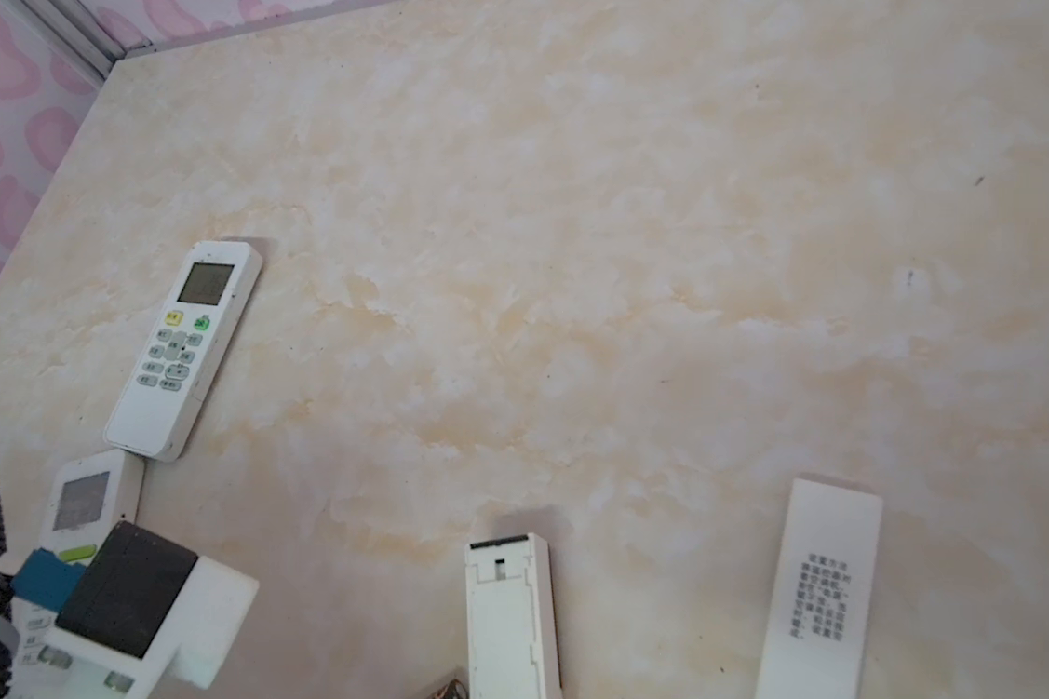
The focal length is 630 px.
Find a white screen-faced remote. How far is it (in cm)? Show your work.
Location: (206, 298)
Opposite edges: (138, 453), (230, 241)
Span in pixels = sqrt((230 - 138)^2 + (453 - 241)^2) = 231 px
True span: about 13.1 cm
Depth = focal length * true span / span in pixels = 630 * 13.1 / 231 = 35.7 cm
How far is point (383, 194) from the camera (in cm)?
37.7
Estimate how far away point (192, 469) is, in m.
0.35
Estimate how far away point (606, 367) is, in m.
0.28
